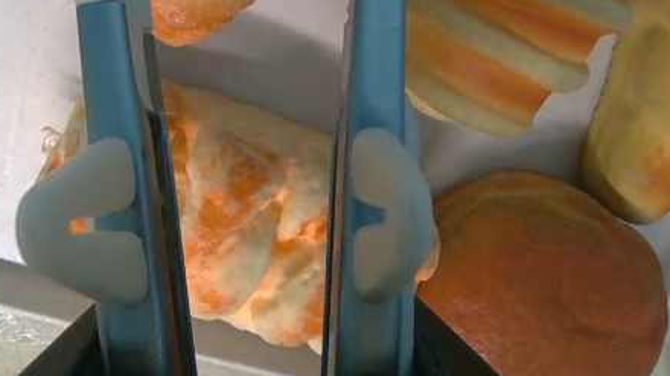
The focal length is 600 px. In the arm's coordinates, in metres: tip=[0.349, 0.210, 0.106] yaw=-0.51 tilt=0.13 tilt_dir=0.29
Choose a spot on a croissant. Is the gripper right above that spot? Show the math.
Croissant: pixel (661, 131)
Spot straight below the gripper: (236, 172)
Gap right in the image ≈ 0.121 m
Gap up in the image ≈ -0.002 m
Image right, in the arm's axes = (cos(yaw), sin(yaw)) = (cos(-0.51), sin(-0.51)) = (0.873, -0.488)
Image up, in the arm's axes = (-sin(yaw), cos(yaw)) = (0.488, 0.873)
Move = gap right × image right + gap up × image up = 0.121 × (0.873, -0.488) + (-0.002) × (0.488, 0.873) = (0.105, -0.061) m
Target = tip + move = (0.349, 0.210) + (0.105, -0.061) = (0.454, 0.149) m
Length of the move = √(0.105² + (-0.061)²) = 0.121 m
Lined up (within 0.02 m)? 0.121 ≥ 0.02, so no
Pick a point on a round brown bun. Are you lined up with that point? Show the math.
Round brown bun: pixel (545, 283)
Spot straight below the gripper: (236, 172)
Gap right in the image ≈ 0.087 m
Gap up in the image ≈ -0.042 m
Image right, in the arm's axes = (cos(yaw), sin(yaw)) = (cos(-0.51), sin(-0.51)) = (0.873, -0.488)
Image up, in the arm's axes = (-sin(yaw), cos(yaw)) = (0.488, 0.873)
Move = gap right × image right + gap up × image up = 0.087 × (0.873, -0.488) + (-0.042) × (0.488, 0.873) = (0.055, -0.079) m
Target = tip + move = (0.349, 0.210) + (0.055, -0.079) = (0.404, 0.131) m
Length of the move = √(0.055² + (-0.079)²) = 0.096 m
Lined up (within 0.02 m)? 0.096 ≥ 0.02, so no
